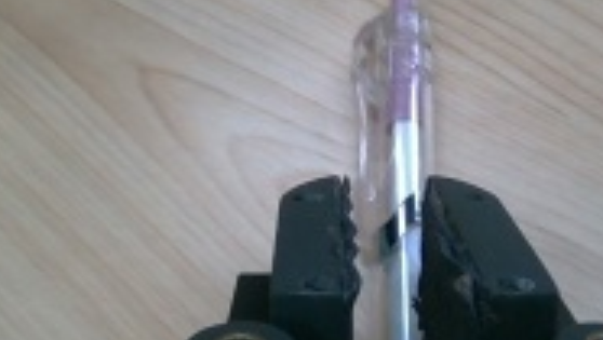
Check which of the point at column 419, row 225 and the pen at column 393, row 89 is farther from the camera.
My answer is the pen at column 393, row 89.

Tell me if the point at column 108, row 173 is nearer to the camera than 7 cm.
no

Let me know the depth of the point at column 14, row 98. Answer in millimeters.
Roughly 165 mm from the viewpoint.

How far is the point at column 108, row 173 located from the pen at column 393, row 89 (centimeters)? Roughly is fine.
Around 6 cm, point to point.

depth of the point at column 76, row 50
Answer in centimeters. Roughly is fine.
Roughly 17 cm.

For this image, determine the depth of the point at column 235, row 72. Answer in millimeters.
157 mm from the camera.

